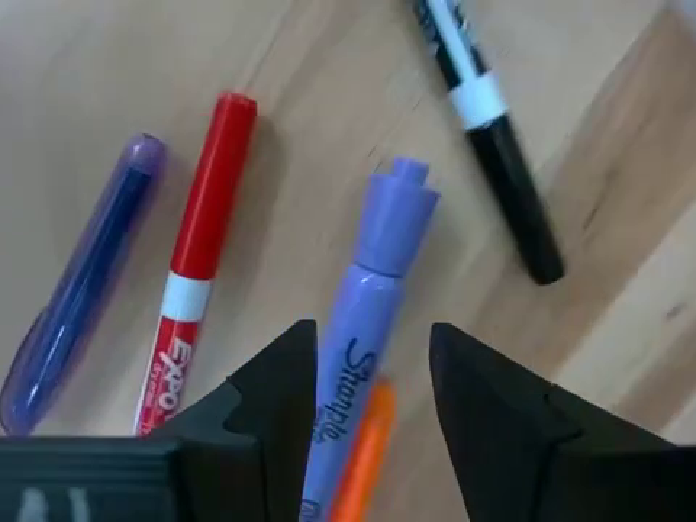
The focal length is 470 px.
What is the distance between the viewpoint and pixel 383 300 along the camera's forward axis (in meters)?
0.121

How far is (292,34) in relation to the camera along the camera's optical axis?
4.66 inches

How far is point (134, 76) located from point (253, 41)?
0.102 ft

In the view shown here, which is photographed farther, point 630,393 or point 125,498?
point 630,393

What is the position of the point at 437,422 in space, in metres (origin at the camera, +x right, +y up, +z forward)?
(0.027, -0.049, 0.143)

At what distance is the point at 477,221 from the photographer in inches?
5.20

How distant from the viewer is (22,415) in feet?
0.407

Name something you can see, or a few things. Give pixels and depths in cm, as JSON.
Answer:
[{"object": "purple highlighter", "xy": [379, 261], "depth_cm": 11.9}, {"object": "blue pen", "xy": [83, 313], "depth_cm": 12.2}, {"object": "black marker", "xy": [496, 145], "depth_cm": 11.9}, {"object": "red marker", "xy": [205, 218], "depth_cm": 11.7}]

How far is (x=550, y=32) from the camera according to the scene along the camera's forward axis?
0.124 meters

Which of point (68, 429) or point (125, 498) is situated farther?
point (68, 429)

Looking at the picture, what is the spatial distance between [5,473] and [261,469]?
2.7 centimetres

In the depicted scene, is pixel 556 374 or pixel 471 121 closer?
pixel 471 121

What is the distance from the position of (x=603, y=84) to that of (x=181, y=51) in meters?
0.112

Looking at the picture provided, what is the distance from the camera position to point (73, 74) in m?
0.115

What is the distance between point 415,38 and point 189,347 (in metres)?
0.100

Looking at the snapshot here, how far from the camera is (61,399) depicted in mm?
131

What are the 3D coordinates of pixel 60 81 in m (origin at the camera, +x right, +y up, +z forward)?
(-0.072, 0.045, 0.115)

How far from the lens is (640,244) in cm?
13.8
